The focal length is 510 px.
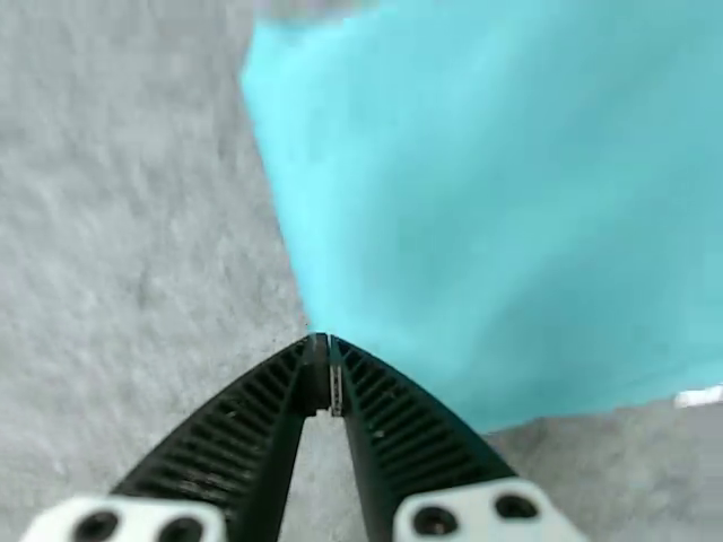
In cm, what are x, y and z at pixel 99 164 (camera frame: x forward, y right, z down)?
(15.8, -7.6, -3.1)

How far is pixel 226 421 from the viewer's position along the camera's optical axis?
0.095 meters

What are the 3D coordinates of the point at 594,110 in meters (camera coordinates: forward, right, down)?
(0.161, 0.077, -0.049)

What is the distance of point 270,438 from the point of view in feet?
0.306

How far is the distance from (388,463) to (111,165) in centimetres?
12.5

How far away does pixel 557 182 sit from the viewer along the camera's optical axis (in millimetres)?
161

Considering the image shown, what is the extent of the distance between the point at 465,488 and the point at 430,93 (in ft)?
0.387

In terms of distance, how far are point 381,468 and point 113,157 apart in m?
0.125

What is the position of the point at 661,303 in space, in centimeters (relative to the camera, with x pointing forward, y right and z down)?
(17.4, 10.6, 1.3)

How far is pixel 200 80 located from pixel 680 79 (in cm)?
14.8

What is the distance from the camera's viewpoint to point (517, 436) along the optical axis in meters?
0.194

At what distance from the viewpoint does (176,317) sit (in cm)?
17.3

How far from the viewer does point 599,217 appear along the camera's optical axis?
163 millimetres

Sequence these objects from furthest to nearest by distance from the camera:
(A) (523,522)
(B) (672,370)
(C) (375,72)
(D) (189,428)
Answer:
(B) (672,370) → (C) (375,72) → (D) (189,428) → (A) (523,522)

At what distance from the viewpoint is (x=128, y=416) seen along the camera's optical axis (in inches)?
7.11

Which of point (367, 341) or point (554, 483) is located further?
point (554, 483)

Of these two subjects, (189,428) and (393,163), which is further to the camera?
(393,163)

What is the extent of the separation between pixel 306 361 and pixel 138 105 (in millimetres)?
96

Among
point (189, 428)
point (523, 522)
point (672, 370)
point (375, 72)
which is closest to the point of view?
point (523, 522)

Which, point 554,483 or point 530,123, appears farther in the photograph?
point 554,483

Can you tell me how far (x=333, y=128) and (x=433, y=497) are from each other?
115mm

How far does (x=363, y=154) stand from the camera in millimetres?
160

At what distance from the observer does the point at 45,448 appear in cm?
18.1
